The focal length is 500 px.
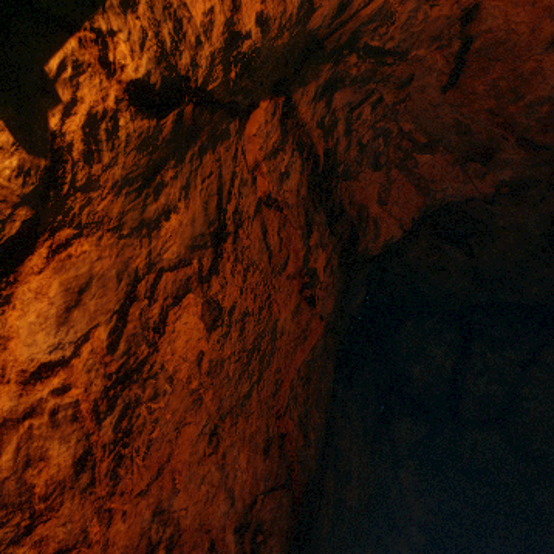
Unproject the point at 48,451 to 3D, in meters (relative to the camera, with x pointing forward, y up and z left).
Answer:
(2.02, -0.75, 0.98)

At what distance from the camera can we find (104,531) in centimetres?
223

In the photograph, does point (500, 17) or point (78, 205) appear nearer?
point (78, 205)

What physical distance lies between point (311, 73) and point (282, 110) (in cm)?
34

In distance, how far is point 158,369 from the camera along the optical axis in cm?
255

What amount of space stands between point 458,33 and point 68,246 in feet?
9.48

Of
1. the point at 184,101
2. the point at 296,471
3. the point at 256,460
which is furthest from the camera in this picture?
the point at 296,471

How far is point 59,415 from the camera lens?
2.08 metres

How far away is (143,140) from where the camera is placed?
7.05 feet

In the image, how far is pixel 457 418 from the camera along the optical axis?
617 cm

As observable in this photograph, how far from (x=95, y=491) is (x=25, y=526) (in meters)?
0.35

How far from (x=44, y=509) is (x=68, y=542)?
21 cm

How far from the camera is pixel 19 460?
6.27ft

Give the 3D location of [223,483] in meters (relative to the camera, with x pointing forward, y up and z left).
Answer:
(2.88, -1.24, 0.33)

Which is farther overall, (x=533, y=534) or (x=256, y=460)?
(x=533, y=534)

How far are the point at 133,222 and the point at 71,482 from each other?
121 cm

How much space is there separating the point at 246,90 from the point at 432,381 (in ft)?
14.9

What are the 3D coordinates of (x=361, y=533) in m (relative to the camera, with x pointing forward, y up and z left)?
(5.78, -3.03, -0.97)

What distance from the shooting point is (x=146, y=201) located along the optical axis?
2.34m

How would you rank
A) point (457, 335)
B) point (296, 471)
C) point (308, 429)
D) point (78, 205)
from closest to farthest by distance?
point (78, 205) → point (296, 471) → point (308, 429) → point (457, 335)

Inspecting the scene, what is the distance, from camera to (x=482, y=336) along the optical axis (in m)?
5.74

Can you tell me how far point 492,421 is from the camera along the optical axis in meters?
5.99

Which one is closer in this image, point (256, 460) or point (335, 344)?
point (256, 460)
